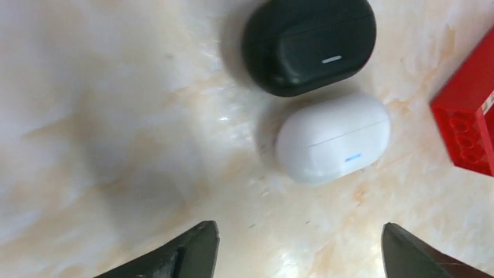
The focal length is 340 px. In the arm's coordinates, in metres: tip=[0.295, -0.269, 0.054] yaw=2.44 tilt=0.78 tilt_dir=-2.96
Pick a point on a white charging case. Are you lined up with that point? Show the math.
White charging case: at (334, 133)
Where the gripper would land if lowered straight down: (260, 208)
Error right in the picture ≈ 0.027 m
Error up in the picture ≈ 0.040 m
Picture right, in the arm's axes = (cos(yaw), sin(yaw)) = (cos(2.44), sin(2.44)) = (-0.764, 0.645)
Picture up, in the arm's axes = (-sin(yaw), cos(yaw)) = (-0.645, -0.764)
Move = error right * picture right + error up * picture up = 0.027 * (-0.764, 0.645) + 0.040 * (-0.645, -0.764) = (-0.046, -0.013) m
New position = tip + move = (0.295, -0.269) + (-0.046, -0.013) = (0.249, -0.282) m
Distance to move = sqrt((-0.046)^2 + (-0.013)^2) = 0.048 m
Lined up (within 0.02 m)? 0.048 >= 0.02, so no
